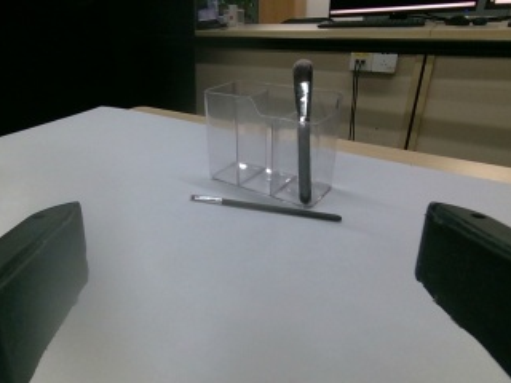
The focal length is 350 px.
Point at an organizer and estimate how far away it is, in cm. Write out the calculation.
Position in the image: (251, 115)
Edges: (208, 136), (335, 150)
Size in the image = sqrt((335 - 208)^2 + (150 - 136)^2) = 128 px
True size: about 13.0 cm
Depth = focal length * true size / size in the image = 350 * 13.0 / 128 = 35.5 cm
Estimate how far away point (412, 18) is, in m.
1.529
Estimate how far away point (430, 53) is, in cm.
95.1
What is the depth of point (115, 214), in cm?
34.2
